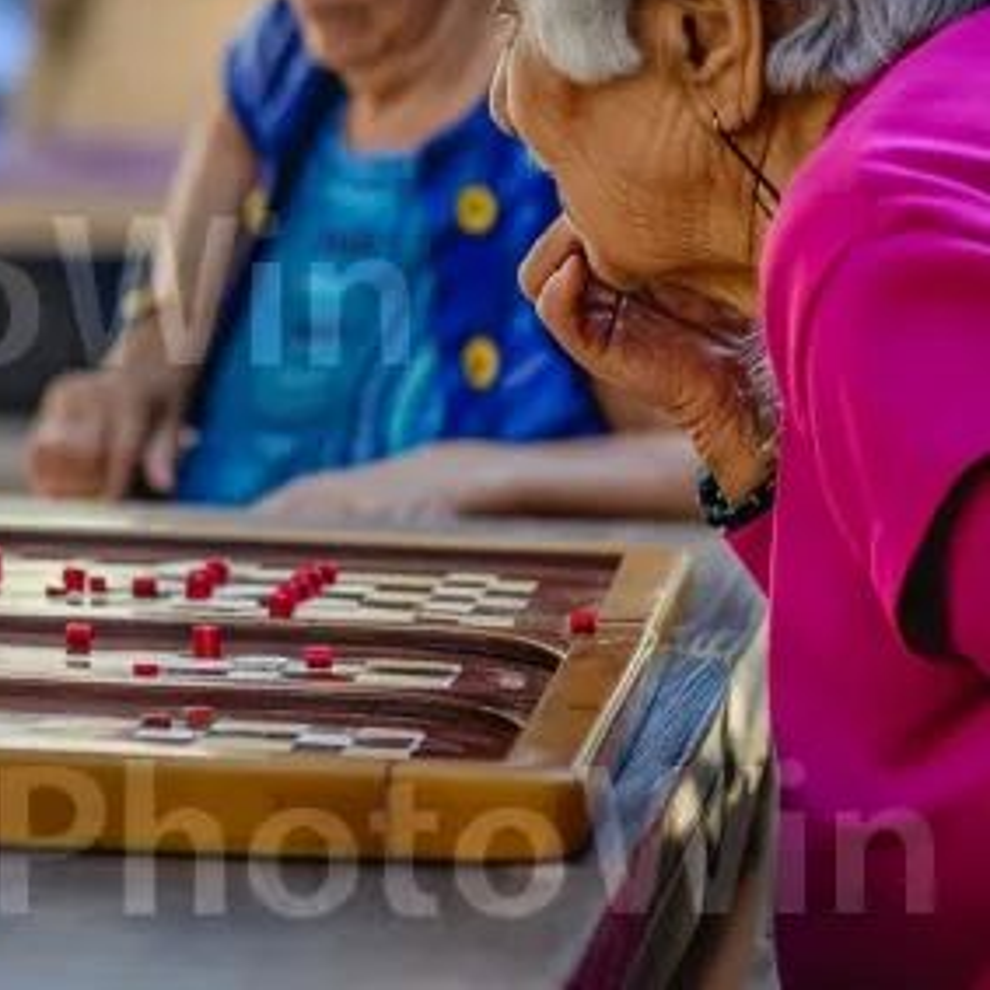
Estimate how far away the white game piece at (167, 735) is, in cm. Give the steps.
Endpoints: (133, 740), (203, 735)
Actual span ≈ 4.7 cm
Span in the image = √((203 − 133)² + (740 − 735)²) = 70 px
Focal length ≈ 6240 px
Distance = focal length × actual span / span in the image = 6240 × 4.7 / 70 = 419.0 cm
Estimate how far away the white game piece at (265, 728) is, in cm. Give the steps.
Endpoints: (209, 727), (307, 732)
Actual span ≈ 6.7 cm
Span in the image = √((307 − 209)² + (732 − 727)²) = 98 px
Distance = focal length × actual span / span in the image = 6240 × 6.7 / 98 = 426.6 cm
